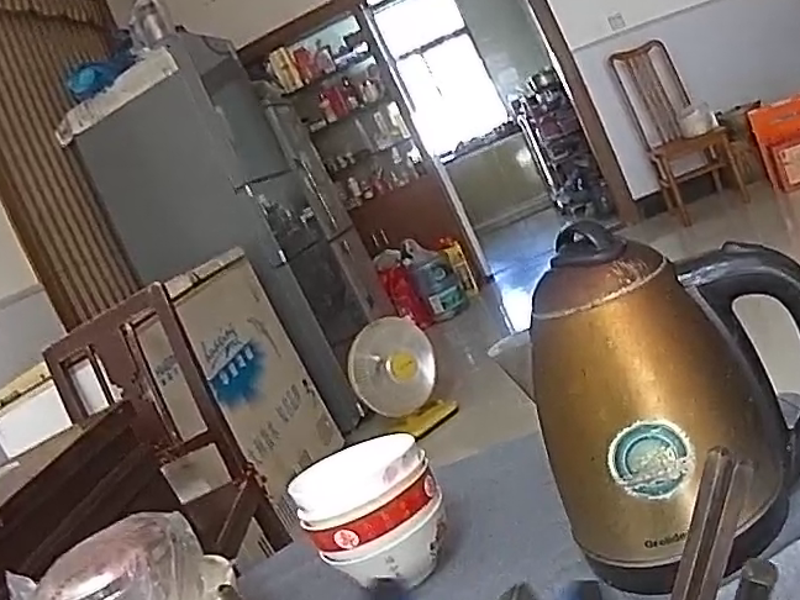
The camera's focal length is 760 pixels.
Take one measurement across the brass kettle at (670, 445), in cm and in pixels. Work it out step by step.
Actual span ≈ 22.1 cm
Edges: (648, 593), (698, 258)
Span in pixels = sqrt((698 - 648)^2 + (593 - 258)^2) = 339 px
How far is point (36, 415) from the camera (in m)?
1.727
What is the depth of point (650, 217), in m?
4.512
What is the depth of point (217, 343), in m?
2.211
